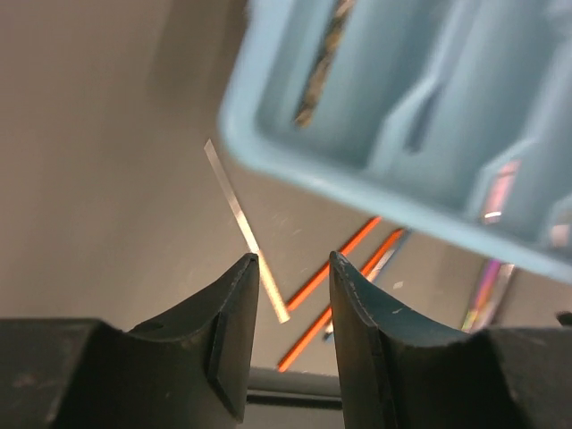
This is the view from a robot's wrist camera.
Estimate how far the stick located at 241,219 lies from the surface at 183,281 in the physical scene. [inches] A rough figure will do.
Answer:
3 inches or so.
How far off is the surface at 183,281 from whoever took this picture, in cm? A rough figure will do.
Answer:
Roughly 30 centimetres from the viewpoint.
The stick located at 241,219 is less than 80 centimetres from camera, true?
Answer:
yep
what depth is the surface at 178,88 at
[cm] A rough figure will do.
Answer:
Roughly 26 centimetres from the viewpoint.
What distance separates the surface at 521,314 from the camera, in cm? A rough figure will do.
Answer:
47 centimetres from the camera.
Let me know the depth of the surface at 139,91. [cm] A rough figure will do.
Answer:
Somewhere near 25 centimetres.
